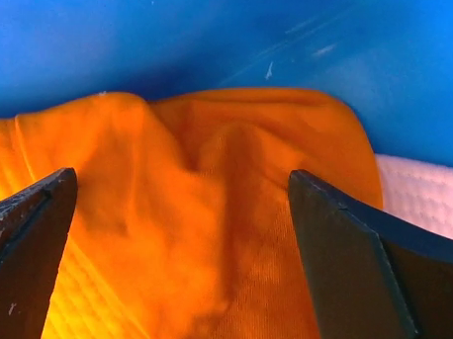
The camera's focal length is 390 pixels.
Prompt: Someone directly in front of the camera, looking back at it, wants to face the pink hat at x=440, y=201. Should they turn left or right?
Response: Left

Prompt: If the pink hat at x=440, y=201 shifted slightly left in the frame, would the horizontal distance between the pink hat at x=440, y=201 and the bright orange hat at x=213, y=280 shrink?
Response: Yes

